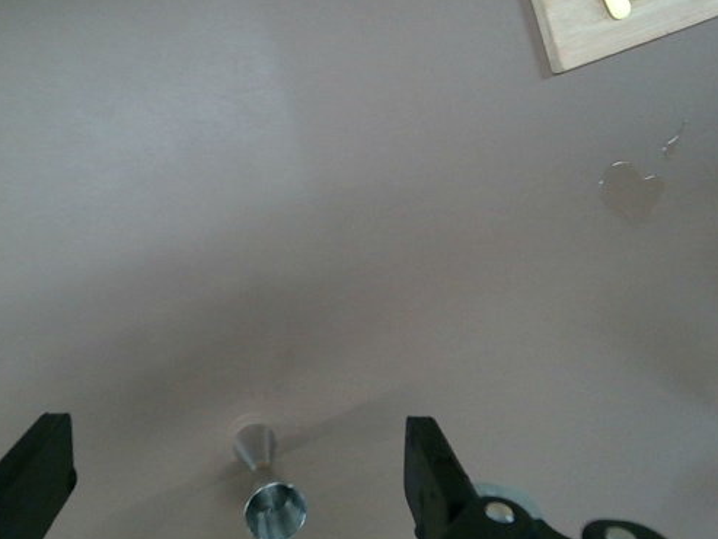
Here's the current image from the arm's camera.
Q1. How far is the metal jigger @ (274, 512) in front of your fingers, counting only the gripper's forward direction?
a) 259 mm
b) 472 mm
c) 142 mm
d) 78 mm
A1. a) 259 mm

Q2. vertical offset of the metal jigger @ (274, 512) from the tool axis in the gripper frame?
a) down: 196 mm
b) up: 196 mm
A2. a) down: 196 mm

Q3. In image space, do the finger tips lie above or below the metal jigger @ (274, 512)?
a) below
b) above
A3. b) above

